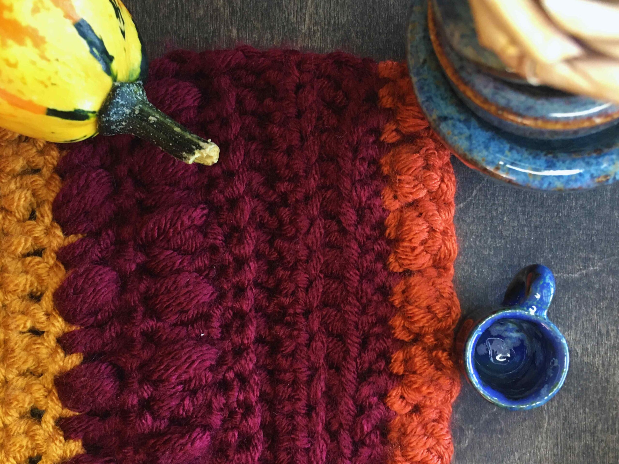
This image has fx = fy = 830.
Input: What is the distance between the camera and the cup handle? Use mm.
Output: 289 millimetres
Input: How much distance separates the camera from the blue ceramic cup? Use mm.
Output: 300 millimetres
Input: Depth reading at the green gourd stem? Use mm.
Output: 281 millimetres
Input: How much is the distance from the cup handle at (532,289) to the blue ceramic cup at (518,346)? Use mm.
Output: 24 millimetres
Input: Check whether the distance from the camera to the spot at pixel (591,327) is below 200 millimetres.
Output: no
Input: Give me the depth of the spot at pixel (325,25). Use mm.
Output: 334 millimetres
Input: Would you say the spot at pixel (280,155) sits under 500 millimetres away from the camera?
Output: yes
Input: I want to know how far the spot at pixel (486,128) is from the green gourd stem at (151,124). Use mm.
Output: 111 millimetres
